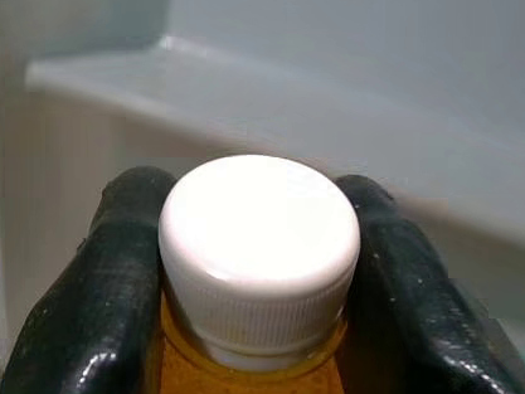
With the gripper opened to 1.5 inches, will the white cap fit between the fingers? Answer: yes
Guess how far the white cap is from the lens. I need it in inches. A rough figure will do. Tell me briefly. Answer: Measured from the camera, the white cap is 3 inches away.
